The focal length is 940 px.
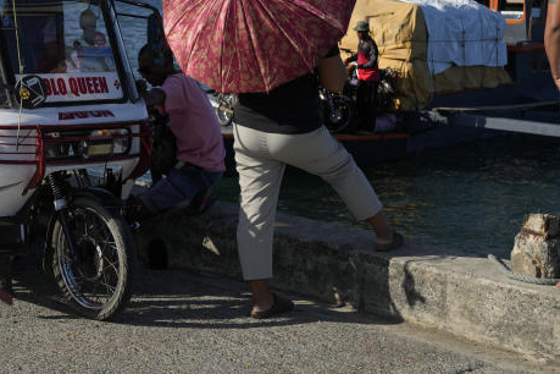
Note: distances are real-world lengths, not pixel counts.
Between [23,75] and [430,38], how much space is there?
15.0 metres

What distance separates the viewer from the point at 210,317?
5.92m

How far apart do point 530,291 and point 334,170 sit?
4.31 feet

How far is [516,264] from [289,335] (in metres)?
1.35

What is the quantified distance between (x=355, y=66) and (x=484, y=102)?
507 cm

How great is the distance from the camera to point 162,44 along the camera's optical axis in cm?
677

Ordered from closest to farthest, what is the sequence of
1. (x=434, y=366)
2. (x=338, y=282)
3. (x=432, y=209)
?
(x=434, y=366)
(x=338, y=282)
(x=432, y=209)

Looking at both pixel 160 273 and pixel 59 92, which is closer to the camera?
pixel 59 92

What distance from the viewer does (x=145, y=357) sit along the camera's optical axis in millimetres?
5171

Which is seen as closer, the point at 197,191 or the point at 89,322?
the point at 89,322

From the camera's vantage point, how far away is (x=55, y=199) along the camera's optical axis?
19.0 feet

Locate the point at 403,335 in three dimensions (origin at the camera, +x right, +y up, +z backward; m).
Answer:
(0.71, -0.85, -5.59)

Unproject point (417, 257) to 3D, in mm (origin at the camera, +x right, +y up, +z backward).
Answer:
(835, -422, -5866)

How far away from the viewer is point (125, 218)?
604 centimetres

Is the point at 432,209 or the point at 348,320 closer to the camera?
the point at 348,320

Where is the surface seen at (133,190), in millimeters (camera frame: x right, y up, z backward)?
(-1096, -23, -7002)

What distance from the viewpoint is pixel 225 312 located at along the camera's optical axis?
6010 millimetres

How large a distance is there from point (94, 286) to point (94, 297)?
11 centimetres

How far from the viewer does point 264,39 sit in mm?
5173

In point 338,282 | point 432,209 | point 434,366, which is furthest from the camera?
point 432,209

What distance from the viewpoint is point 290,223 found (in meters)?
6.75

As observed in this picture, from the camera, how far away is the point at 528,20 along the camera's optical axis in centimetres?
2359

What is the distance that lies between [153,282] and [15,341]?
57.0 inches
